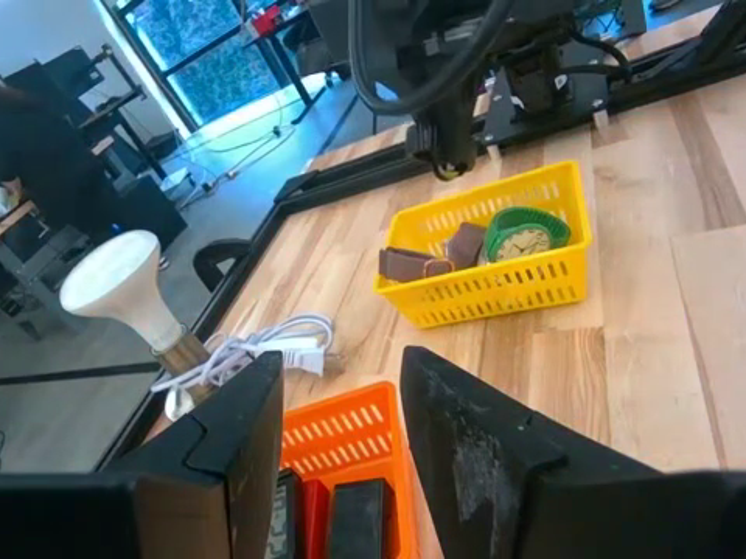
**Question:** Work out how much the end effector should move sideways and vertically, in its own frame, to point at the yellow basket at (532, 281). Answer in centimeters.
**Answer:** right: 14.6 centimeters, down: 6.0 centimeters

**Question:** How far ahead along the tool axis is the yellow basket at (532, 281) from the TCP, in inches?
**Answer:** about 8.9 inches

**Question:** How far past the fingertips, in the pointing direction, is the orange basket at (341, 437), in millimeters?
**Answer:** about 180 millimeters

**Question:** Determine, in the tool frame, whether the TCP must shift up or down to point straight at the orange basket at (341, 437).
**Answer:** down

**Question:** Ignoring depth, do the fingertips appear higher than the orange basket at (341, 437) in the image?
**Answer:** yes

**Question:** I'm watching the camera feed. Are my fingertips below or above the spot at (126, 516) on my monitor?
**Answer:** above

